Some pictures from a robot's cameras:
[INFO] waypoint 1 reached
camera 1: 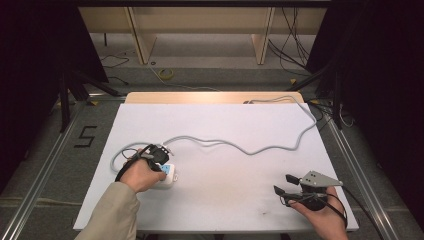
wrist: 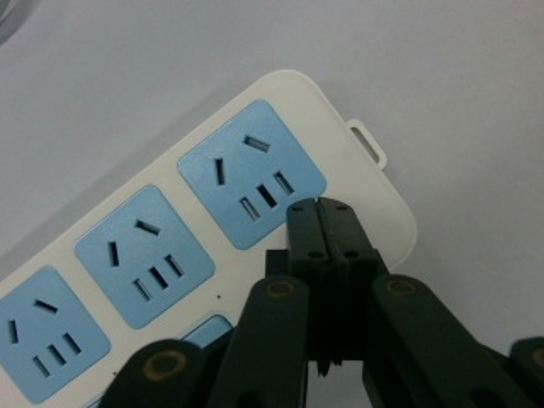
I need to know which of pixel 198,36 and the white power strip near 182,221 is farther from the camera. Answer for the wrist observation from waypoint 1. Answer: Pixel 198,36.
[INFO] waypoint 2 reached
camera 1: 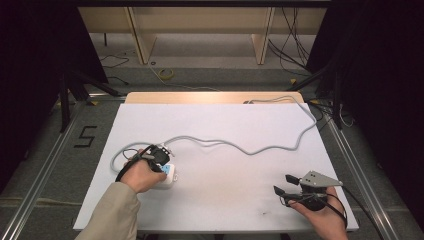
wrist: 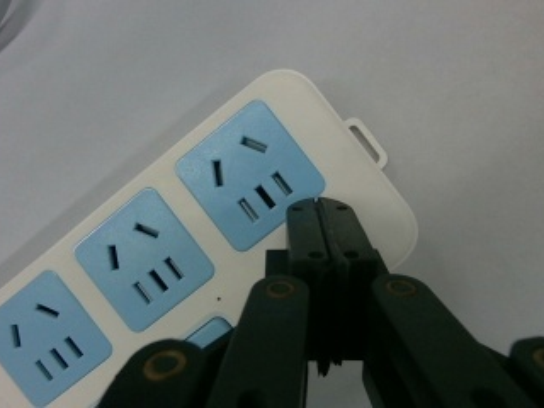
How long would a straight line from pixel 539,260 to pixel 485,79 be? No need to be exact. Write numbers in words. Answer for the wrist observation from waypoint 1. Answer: Three inches.
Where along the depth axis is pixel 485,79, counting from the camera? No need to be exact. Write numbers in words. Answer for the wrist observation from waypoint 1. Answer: Five inches.
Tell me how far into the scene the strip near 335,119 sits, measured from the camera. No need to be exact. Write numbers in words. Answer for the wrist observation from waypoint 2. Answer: Four inches.
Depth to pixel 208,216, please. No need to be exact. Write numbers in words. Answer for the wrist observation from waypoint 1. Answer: Four inches.
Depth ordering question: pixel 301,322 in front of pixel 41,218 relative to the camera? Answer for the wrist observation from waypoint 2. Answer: Yes.
